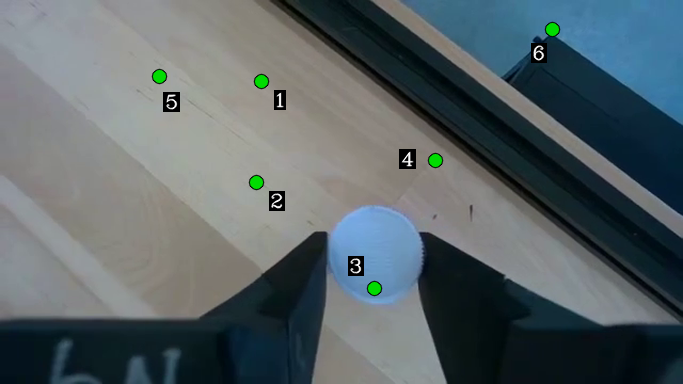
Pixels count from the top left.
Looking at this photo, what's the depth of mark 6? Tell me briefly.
Estimated at 0.979 m.
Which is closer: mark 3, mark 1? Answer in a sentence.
The closer one is mark 3.
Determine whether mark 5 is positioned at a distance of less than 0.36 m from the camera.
Yes
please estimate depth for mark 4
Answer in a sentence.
The depth is 0.156 m.
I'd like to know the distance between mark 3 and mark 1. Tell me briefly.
roughly 0.114 m
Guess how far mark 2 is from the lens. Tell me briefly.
Roughly 0.161 m from the viewpoint.
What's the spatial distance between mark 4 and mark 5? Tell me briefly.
0.138 m
